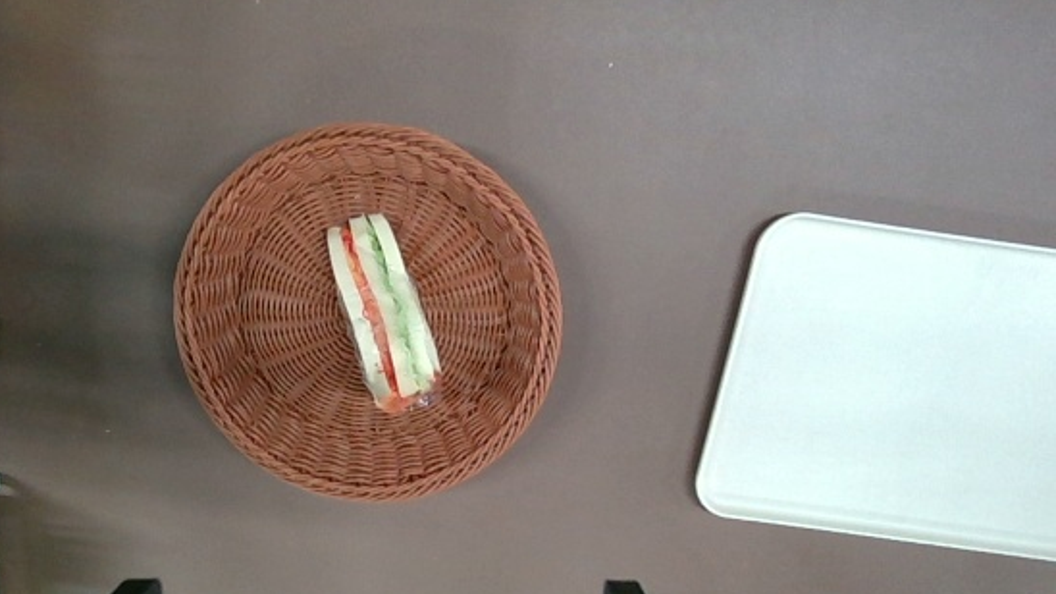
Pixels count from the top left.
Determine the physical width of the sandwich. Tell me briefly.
roughly 5.0 centimeters
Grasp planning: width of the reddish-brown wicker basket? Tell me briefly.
Roughly 29.0 centimeters.
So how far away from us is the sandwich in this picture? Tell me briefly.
Roughly 51.2 centimeters from the viewpoint.
